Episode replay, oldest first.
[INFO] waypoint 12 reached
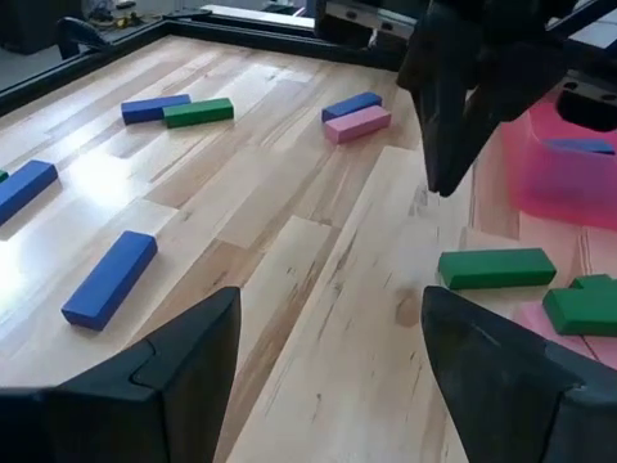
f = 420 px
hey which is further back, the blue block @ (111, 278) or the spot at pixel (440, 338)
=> the blue block @ (111, 278)
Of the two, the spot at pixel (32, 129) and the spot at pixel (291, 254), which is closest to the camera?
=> the spot at pixel (291, 254)
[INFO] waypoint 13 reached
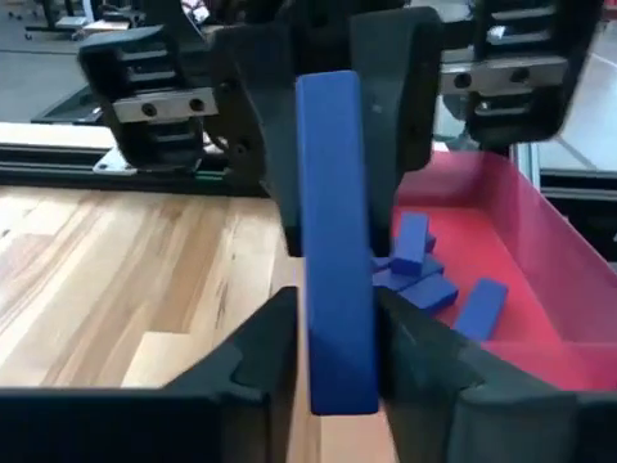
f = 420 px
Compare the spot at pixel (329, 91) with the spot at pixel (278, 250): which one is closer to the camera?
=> the spot at pixel (329, 91)
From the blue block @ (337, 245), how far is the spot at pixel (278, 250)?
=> approx. 310mm
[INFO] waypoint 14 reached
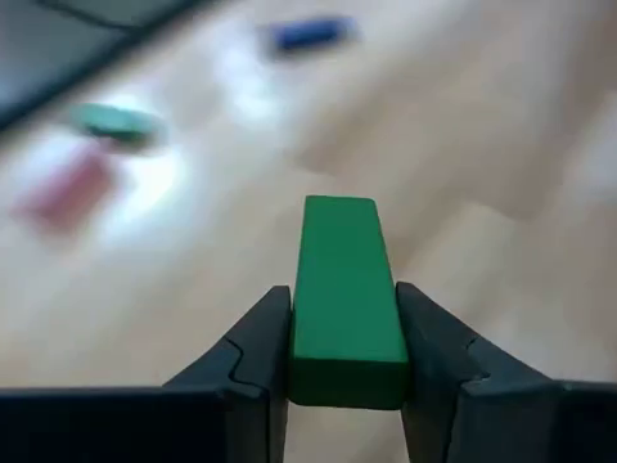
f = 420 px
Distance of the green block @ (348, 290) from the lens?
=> approx. 98mm
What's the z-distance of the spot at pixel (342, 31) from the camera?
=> approx. 394mm
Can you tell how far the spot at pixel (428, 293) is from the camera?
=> approx. 223mm
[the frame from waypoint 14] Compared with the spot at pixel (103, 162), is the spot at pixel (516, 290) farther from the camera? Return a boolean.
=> false
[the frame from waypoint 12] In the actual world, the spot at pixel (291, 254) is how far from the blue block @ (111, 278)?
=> approx. 125mm
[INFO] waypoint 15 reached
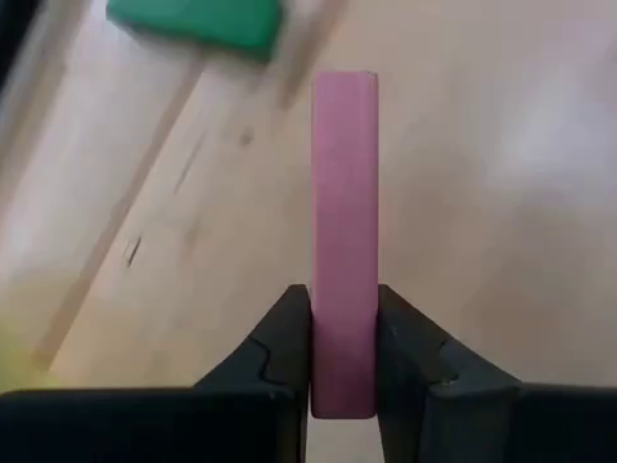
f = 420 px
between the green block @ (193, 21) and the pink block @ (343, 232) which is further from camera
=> the green block
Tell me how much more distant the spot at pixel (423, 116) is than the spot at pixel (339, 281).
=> approx. 66mm
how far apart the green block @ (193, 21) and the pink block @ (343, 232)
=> approx. 126mm
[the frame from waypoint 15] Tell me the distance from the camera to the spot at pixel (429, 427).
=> approx. 61mm
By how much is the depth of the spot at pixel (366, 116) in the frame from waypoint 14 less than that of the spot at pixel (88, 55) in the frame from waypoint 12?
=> 234mm
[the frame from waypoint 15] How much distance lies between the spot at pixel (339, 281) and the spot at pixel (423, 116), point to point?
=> approx. 90mm
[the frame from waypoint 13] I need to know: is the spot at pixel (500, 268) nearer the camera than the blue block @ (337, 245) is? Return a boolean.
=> false
